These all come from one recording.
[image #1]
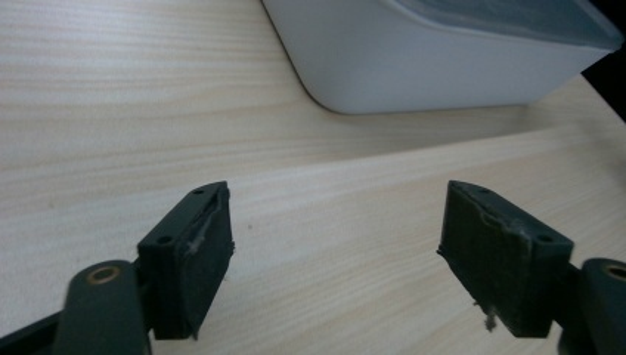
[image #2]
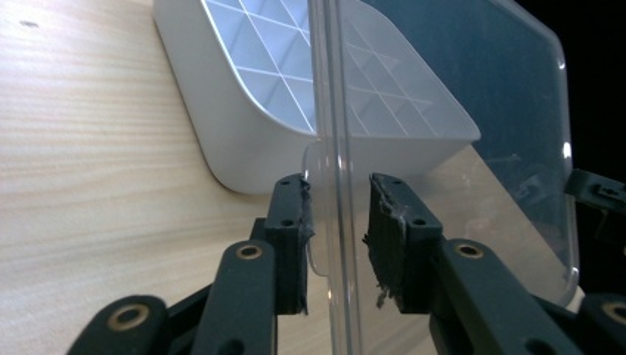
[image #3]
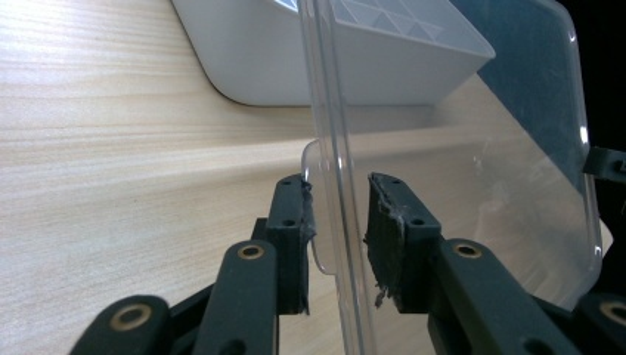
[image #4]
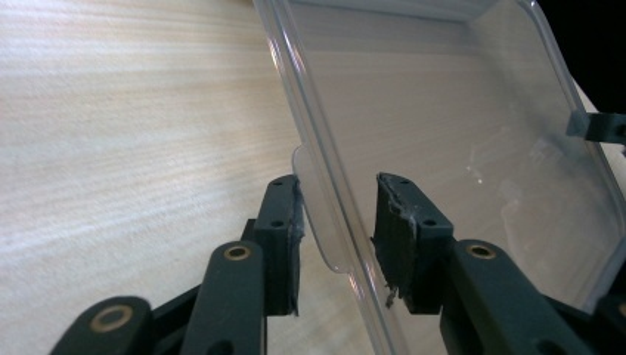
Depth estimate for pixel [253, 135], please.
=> 0.14 m
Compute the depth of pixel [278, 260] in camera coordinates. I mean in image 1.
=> 0.14 m
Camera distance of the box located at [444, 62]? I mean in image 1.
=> 0.19 m
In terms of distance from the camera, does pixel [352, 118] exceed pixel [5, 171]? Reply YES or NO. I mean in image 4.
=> YES
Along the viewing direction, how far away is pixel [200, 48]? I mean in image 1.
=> 0.19 m
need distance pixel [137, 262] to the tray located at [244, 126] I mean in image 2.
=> 0.09 m
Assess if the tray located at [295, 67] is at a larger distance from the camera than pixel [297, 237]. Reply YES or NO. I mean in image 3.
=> YES
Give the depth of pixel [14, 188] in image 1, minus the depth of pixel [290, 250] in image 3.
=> 0.04 m
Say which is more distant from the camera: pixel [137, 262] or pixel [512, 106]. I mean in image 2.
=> Pixel [512, 106]
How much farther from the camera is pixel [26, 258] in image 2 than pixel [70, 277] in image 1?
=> 0.03 m
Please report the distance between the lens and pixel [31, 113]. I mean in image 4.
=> 0.10 m
